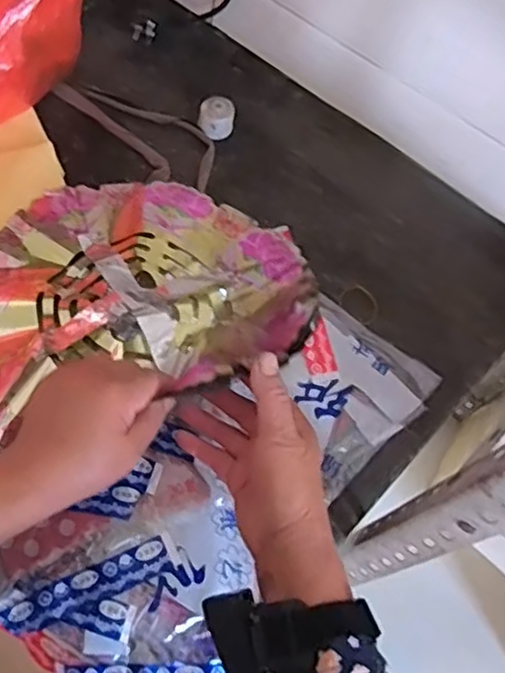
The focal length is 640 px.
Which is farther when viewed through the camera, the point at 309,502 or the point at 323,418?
the point at 323,418

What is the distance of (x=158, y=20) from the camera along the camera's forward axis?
2.443 ft

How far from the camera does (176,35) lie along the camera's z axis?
0.741 metres

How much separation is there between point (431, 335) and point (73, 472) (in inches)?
14.64

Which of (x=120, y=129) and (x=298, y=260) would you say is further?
(x=120, y=129)

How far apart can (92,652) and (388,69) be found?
586mm

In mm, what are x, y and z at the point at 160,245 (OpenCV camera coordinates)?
(-90, -86, 594)

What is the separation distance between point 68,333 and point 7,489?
17.5cm

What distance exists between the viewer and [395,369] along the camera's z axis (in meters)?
0.599

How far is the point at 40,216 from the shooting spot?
0.588 m

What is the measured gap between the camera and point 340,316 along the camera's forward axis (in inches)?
24.03

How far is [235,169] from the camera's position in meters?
0.677

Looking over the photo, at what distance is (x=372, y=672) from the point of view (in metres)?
0.363

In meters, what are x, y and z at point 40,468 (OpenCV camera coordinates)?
(-0.130, 0.079, 0.371)

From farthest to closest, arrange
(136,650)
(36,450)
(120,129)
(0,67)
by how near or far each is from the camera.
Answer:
(120,129), (0,67), (136,650), (36,450)

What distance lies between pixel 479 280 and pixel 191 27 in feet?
1.422

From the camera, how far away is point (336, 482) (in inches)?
21.33

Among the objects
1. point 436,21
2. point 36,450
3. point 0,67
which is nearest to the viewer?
point 36,450

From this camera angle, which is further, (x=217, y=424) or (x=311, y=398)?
(x=311, y=398)

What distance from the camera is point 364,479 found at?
55.2 cm

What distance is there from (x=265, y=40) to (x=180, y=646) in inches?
23.94

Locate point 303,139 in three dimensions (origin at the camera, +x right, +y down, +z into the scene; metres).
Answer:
(0.048, -0.214, 0.712)

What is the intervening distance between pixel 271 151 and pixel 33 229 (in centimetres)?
27.1
